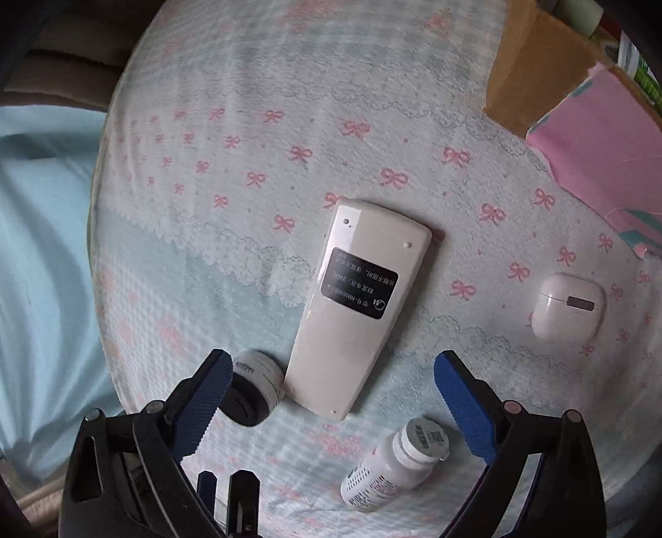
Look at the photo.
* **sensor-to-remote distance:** 144 mm
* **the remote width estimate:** 54 mm
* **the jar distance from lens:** 169 mm
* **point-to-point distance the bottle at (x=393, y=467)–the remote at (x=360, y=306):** 118 mm
